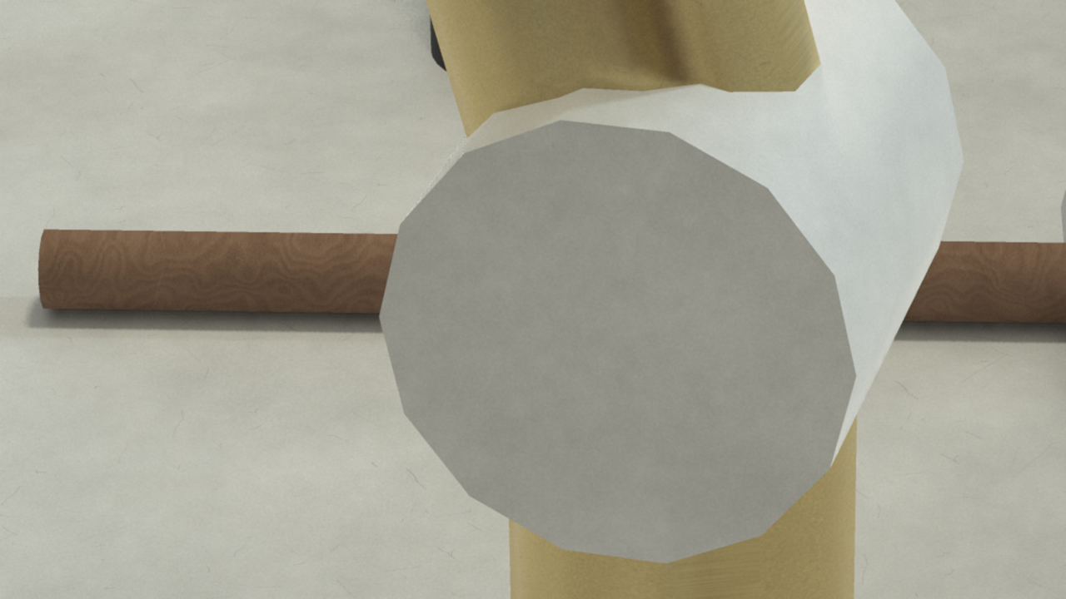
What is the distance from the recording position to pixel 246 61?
62.87 inches

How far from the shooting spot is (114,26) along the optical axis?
5.339 feet

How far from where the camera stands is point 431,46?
1.60 meters

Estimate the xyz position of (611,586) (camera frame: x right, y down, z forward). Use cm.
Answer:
(1.8, 6.5, 104.4)

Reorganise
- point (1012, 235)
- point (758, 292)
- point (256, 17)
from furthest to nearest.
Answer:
point (256, 17) → point (1012, 235) → point (758, 292)

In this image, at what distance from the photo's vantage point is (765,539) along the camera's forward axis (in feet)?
3.41

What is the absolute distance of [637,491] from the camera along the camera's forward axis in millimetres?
1011

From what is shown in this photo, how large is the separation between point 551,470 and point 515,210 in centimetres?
6.3

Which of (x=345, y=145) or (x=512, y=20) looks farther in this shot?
(x=345, y=145)

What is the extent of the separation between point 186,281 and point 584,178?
439 mm

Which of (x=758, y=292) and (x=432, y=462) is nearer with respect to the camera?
(x=758, y=292)

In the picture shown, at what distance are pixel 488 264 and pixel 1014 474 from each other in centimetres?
35.6

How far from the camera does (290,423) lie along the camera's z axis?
4.435 ft

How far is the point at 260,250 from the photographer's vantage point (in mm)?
1404

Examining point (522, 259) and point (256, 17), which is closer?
point (522, 259)

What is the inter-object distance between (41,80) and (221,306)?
0.675ft

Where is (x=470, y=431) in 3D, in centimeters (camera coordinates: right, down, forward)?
(-1.4, 2.9, 101.6)

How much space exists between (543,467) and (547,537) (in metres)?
0.02

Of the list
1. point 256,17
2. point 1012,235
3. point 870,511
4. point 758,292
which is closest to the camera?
point 758,292

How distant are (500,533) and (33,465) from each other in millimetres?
143

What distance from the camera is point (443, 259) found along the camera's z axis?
3.279 ft

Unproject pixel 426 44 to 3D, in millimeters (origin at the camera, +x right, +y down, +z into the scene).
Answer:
(-37, -89, 1608)

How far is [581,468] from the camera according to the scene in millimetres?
1012
